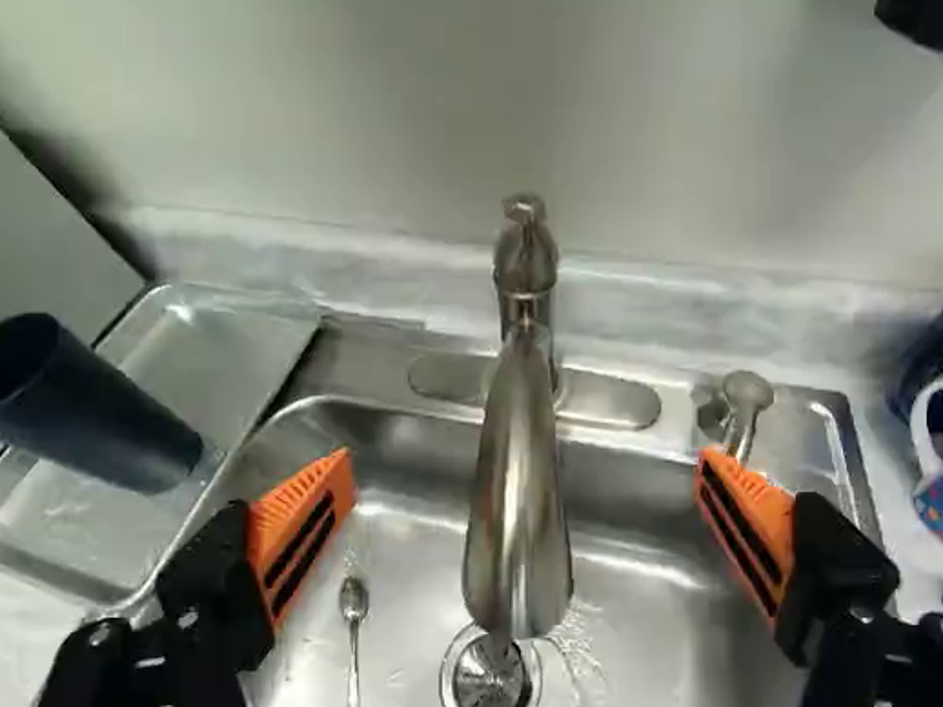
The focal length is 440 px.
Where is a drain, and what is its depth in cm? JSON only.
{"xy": [490, 676], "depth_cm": 47.6}
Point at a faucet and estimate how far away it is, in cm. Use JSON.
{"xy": [517, 567], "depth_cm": 18.0}
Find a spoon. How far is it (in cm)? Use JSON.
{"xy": [352, 596], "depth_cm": 52.2}
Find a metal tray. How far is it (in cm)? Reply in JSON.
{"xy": [210, 350], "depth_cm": 50.2}
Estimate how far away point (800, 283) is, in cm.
39.5
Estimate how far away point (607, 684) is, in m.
0.461
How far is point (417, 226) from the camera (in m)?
0.450
